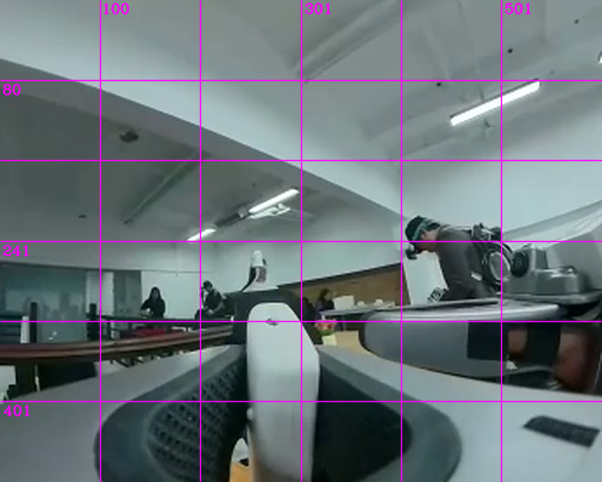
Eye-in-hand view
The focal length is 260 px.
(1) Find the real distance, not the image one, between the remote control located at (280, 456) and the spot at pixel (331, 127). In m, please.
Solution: roughly 3.69 m
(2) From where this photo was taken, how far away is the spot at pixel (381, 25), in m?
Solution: roughly 2.36 m
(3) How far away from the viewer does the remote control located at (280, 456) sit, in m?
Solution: roughly 0.08 m
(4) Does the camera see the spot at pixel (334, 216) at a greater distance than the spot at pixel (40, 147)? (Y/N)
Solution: Y
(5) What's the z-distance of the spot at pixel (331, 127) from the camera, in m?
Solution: roughly 3.37 m
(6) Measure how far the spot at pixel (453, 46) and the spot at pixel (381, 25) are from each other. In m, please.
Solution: roughly 1.31 m
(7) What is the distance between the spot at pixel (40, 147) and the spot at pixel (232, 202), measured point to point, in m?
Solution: roughly 3.94 m
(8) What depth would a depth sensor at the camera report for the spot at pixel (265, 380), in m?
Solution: roughly 0.08 m
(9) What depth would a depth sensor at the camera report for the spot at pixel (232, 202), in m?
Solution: roughly 5.84 m
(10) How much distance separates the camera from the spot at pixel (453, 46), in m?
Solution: roughly 2.83 m
